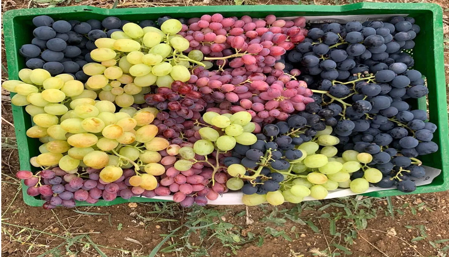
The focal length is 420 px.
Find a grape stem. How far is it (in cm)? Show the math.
Location: (126, 159)
Edge pixels: (111, 150), (139, 168)
Span in pixels = √((139 - 111)² + (168 - 150)²) = 33 px
Physical span ≈ 3.8 cm
Distance = focal length × physical span / span in pixels = 420 × 3.8 / 33 = 48.4 cm
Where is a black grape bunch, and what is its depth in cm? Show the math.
Location: (370, 93)
Edge pixels: (334, 24), (415, 188)
Span in pixels = √((415 - 334)² + (188 - 24)²) = 183 px
Physical span ≈ 22.1 cm
Distance = focal length × physical span / span in pixels = 420 × 22.1 / 183 = 50.7 cm
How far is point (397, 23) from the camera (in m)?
0.525
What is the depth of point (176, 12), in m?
0.518
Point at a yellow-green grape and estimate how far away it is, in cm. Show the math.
Location: (82, 140)
Edge pixels: (67, 140), (98, 139)
Span in pixels = √((98 - 67)² + (140 - 139)²) = 31 px
Physical span ≈ 3.3 cm
Distance = focal length × physical span / span in pixels = 420 × 3.3 / 31 = 44.7 cm
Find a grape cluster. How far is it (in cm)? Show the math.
Location: (79, 187)
Edge pixels: (15, 175), (160, 192)
Span in pixels = √((160 - 15)² + (192 - 175)²) = 146 px
Physical span ≈ 17.0 cm
Distance = focal length × physical span / span in pixels = 420 × 17.0 / 146 = 48.9 cm
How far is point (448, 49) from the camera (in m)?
0.696
